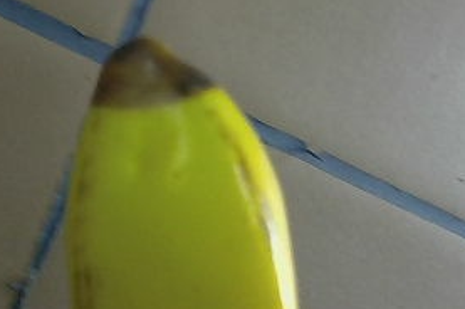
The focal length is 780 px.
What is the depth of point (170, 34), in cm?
36.1
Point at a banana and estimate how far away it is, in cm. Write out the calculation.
Position in the image: (183, 298)
Edges: (68, 250), (287, 233)
Apparent size = sqrt((287 - 68)^2 + (250 - 233)^2) = 220 px
Physical size ≈ 3.8 cm
Depth = focal length * physical size / apparent size = 780 * 3.8 / 220 = 13.5 cm
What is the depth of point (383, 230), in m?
0.421
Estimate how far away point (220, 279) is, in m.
0.124
